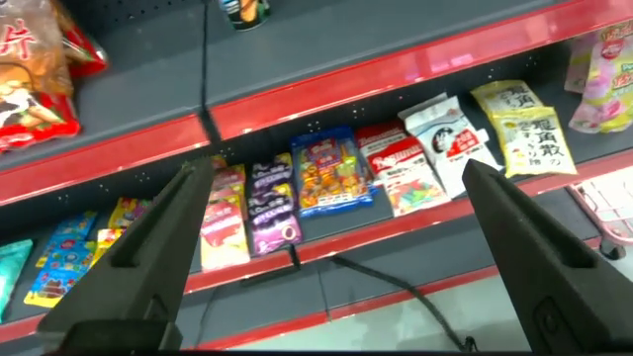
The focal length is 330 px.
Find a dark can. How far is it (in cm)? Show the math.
Location: (251, 16)
Endpoints: (227, 15), (268, 15)
Apparent size = 268 − 227 = 41 px
Real size ≈ 5.8 cm
Depth = focal length × real size / apparent size = 330 × 5.8 / 41 = 46.7 cm
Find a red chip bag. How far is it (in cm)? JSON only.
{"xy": [36, 87], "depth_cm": 40.4}
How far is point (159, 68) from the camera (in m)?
0.465
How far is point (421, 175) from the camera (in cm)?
71.5
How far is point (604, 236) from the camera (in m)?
0.980
